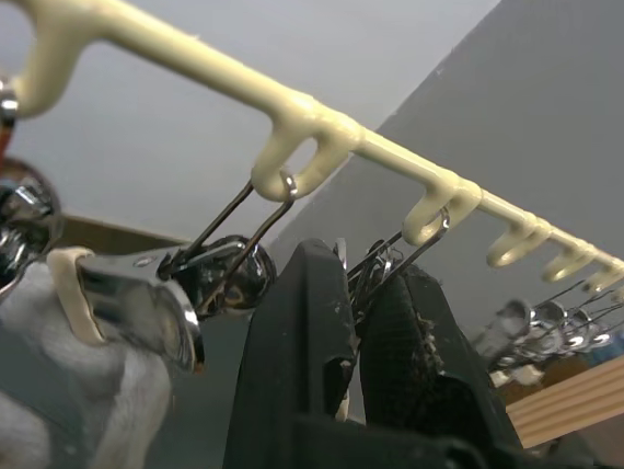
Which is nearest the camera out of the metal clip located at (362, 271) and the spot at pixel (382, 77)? The metal clip located at (362, 271).
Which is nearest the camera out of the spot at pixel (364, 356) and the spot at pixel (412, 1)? The spot at pixel (364, 356).
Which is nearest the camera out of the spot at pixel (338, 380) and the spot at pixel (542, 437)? The spot at pixel (338, 380).
